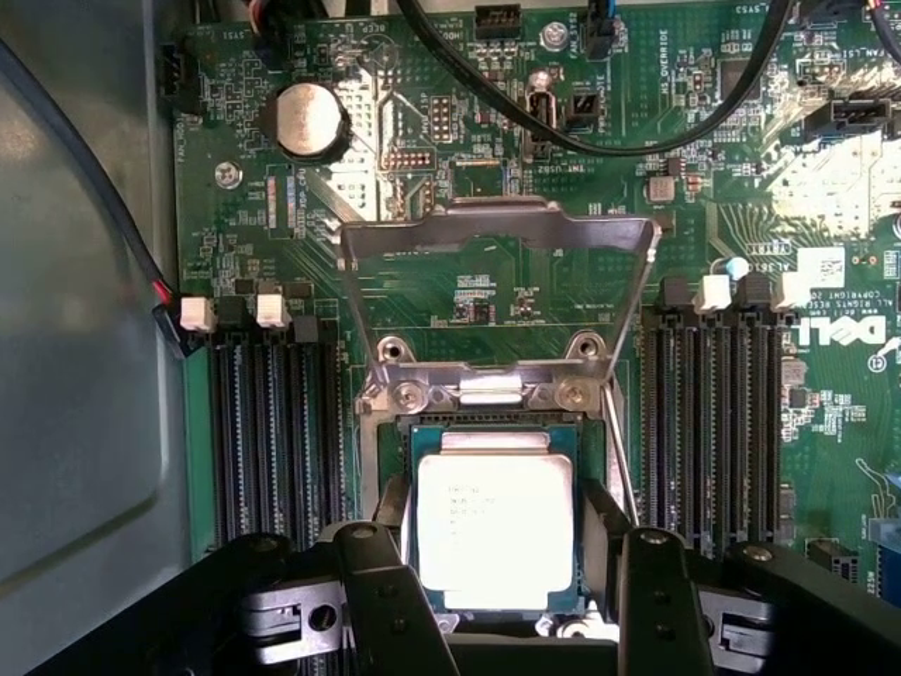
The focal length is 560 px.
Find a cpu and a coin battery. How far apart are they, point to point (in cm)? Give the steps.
Cpu: at (494, 528), depth ≈ 14.3 cm
Coin battery: at (311, 119), depth ≈ 15.5 cm
Offset in the image plane ≈ 12.2 cm
Depth offset = 15.5 - 14.3 = 1.2 cm
Total distance = sqrt(offset in the image plane^2 + depth offset^2) = sqrt(12.2^2 + 1.2^2) = 12.3 cm
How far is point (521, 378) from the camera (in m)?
0.15
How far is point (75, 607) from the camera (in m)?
0.12
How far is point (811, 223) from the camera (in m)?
0.15
